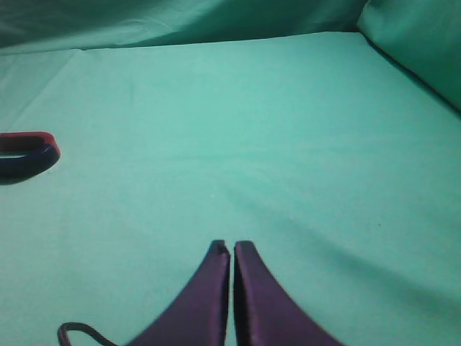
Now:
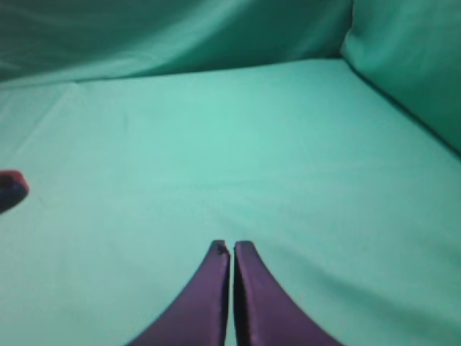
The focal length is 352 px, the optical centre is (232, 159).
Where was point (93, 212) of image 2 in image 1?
[96, 179]
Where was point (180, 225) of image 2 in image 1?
[185, 194]
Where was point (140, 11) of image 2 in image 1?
out of view
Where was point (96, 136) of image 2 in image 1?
[100, 104]
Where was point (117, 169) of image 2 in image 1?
[122, 137]
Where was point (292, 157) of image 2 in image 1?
[302, 130]
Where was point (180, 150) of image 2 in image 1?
[187, 120]
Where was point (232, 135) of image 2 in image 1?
[241, 107]
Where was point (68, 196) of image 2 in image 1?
[71, 162]
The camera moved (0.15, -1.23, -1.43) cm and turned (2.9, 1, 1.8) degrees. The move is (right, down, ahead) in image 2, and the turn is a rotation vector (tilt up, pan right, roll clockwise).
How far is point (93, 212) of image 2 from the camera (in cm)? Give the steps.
In image 1: (96, 179)
Lens distortion: small
With the camera's turn undone = (96, 179) rotated by (-2.9, -1, -1.8) degrees = (89, 202)
Parallax in y = 202 - 212 = -10 px
Pixels from centre = 202 - 159 = 43 px
Depth = (focal length × move down - pixels from centre × move ahead) / parallax = (352 × (-1.23) - 43 × (-1.43)) / (-10) = (-432.96 - (-61.49)) / (-10) = -371.47 / (-10) = 37.1 cm
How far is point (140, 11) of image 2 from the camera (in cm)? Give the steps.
In image 1: out of view, so can't triangulate
Estimated depth ≈ 54.4 cm
